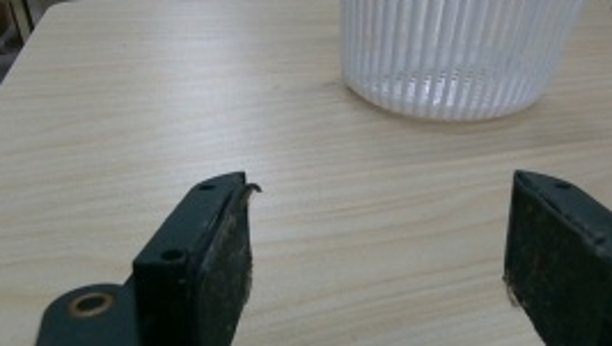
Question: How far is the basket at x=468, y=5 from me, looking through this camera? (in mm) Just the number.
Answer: 230

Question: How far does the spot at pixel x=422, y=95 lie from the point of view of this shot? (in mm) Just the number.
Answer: 263

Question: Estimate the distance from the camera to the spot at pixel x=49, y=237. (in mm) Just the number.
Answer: 189

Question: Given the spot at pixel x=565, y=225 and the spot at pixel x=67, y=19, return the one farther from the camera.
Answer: spot at pixel x=67, y=19

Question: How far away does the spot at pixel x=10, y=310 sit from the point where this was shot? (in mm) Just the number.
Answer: 162

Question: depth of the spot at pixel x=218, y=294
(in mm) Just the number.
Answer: 80

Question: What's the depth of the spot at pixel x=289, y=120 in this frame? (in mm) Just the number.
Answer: 272

